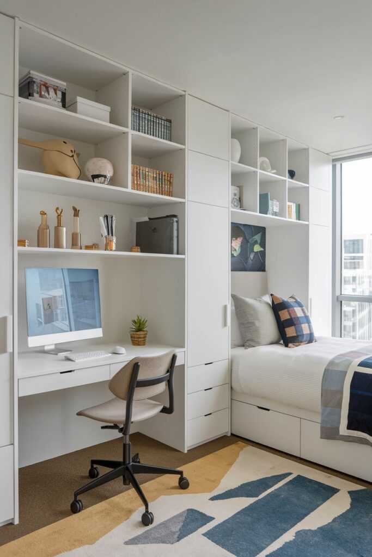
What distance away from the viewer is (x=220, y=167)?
3.32m

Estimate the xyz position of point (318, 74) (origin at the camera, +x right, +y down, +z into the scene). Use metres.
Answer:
(0.88, -1.35, 2.78)

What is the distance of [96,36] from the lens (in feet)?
7.70

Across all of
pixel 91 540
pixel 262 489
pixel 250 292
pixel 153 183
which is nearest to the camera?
pixel 91 540

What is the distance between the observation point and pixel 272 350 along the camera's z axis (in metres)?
3.26

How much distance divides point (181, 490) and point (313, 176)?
3.24m

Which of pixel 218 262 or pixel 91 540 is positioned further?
pixel 218 262

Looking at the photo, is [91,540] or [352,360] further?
[352,360]

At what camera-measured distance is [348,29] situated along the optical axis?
2270 mm

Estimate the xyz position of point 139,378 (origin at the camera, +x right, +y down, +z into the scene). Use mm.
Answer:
(-250, 544, 2279)

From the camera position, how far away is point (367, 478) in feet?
8.54

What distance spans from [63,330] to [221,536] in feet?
4.90

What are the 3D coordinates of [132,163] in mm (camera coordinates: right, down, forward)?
(-411, -884, 3248)

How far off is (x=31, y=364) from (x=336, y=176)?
12.2 ft

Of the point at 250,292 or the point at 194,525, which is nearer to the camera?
the point at 194,525

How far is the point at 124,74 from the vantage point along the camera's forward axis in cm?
274

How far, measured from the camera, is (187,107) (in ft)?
10.1

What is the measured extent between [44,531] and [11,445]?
0.45 metres

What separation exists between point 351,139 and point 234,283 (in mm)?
1787

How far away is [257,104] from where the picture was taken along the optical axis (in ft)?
10.8

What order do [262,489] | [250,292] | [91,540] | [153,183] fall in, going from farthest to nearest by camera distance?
[250,292], [153,183], [262,489], [91,540]

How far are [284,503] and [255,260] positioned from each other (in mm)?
2475

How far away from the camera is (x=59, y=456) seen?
2.92 meters
